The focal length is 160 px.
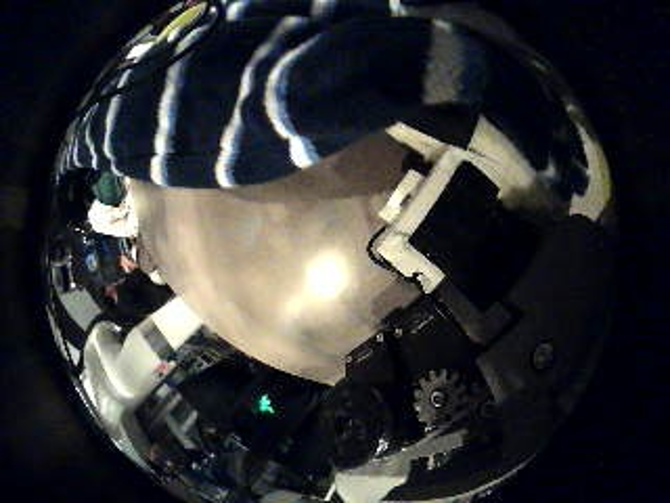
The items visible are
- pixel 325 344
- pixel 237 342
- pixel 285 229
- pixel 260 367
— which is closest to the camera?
pixel 285 229

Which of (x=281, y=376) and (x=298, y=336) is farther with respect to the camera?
(x=281, y=376)

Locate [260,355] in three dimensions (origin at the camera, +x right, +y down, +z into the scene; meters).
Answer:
(-0.084, 0.131, 0.160)

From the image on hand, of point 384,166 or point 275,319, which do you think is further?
point 275,319

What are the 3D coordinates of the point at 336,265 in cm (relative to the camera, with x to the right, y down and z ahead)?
(0.3, 0.9, 8.2)

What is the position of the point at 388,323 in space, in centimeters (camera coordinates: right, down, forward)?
(3.5, 4.6, 8.6)

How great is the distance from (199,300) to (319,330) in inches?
6.71

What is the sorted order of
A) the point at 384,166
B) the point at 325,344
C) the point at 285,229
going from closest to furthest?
the point at 384,166 < the point at 285,229 < the point at 325,344

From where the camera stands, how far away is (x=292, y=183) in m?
0.072

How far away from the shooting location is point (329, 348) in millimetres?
111

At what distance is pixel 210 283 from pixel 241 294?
0.049 m

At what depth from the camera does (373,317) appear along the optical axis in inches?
3.42

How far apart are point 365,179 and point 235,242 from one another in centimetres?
9.1

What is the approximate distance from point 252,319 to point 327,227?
0.117 meters

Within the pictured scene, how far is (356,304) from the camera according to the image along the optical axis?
8.7 cm

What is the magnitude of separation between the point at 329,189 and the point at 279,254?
48 millimetres

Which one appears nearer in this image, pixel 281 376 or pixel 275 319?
pixel 275 319

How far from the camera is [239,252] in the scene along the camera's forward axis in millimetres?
101

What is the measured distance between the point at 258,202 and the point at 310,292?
0.200 feet

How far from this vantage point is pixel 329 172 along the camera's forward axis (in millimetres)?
66

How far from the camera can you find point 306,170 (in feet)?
0.223

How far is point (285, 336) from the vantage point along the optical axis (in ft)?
0.401

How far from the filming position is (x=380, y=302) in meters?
0.082
